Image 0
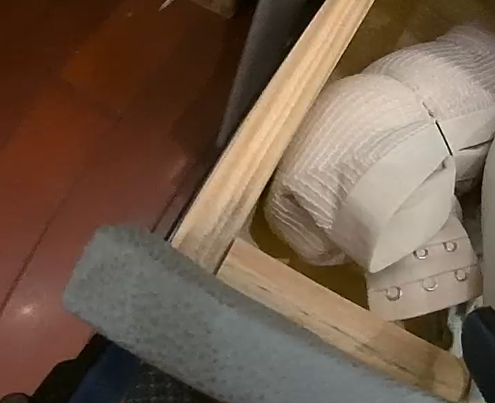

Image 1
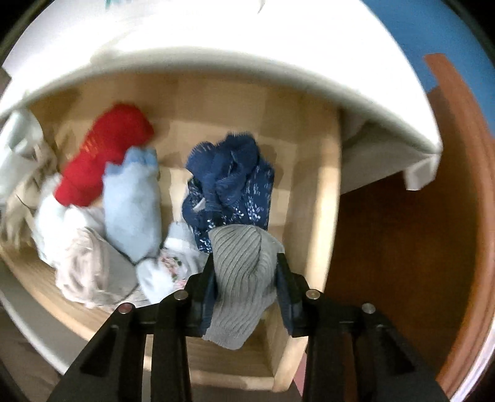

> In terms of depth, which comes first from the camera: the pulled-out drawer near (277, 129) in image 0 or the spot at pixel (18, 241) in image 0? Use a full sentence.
In the comparison between the pulled-out drawer near (277, 129) in image 0 and the spot at pixel (18, 241) in image 0, the closer to the camera is the pulled-out drawer near (277, 129) in image 0.
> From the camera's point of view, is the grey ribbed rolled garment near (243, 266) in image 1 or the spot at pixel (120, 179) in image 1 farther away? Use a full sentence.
Of the spot at pixel (120, 179) in image 1 and the grey ribbed rolled garment near (243, 266) in image 1, the one sitting further away is the spot at pixel (120, 179) in image 1.
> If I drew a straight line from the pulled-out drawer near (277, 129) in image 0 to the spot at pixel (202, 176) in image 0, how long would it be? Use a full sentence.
A string stretched from the pulled-out drawer near (277, 129) in image 0 to the spot at pixel (202, 176) in image 0 would measure 39.3 centimetres.
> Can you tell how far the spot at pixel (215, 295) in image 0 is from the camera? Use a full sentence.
Seen from the camera, the spot at pixel (215, 295) in image 0 lies at a depth of 7.9 centimetres.
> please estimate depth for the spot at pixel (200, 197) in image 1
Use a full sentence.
The camera sees the spot at pixel (200, 197) in image 1 at a depth of 12.9 centimetres.
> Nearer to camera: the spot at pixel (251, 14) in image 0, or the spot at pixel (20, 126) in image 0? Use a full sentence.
Of the spot at pixel (20, 126) in image 0 and the spot at pixel (251, 14) in image 0, the one nearer the lens is the spot at pixel (20, 126) in image 0.
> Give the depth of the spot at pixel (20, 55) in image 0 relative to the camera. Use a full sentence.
The camera sees the spot at pixel (20, 55) in image 0 at a depth of 49.9 centimetres.
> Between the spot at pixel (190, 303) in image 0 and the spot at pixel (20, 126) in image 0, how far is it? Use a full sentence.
Measured point to point, the spot at pixel (20, 126) in image 0 and the spot at pixel (190, 303) in image 0 are 50.7 centimetres apart.
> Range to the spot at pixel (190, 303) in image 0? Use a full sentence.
The camera is separated from the spot at pixel (190, 303) in image 0 by 7.8 centimetres.
